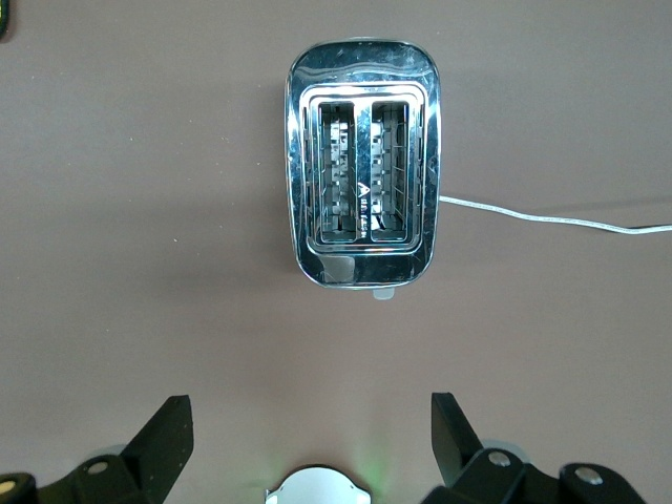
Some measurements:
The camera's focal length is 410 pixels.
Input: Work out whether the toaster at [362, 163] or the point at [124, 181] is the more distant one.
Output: point at [124, 181]
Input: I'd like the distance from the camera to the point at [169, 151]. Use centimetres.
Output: 57
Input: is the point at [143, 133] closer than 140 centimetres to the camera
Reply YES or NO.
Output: YES.
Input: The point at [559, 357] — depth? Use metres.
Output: 0.65
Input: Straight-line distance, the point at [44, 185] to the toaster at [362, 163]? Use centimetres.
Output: 49
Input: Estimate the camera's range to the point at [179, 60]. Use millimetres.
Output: 543
